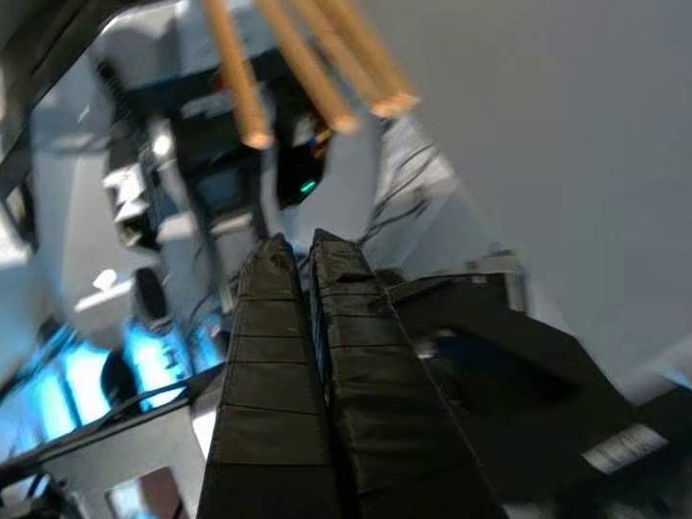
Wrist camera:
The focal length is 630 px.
[INFO] proximity winner pixel (23, 328) vs pixel (302, 106): pixel (302, 106)
[INFO] proximity winner pixel (175, 128) vs pixel (479, 311): pixel (479, 311)
[INFO] proximity winner pixel (25, 497) vs pixel (146, 166): pixel (25, 497)
[INFO] pixel (74, 130) depth estimate: 66.7cm
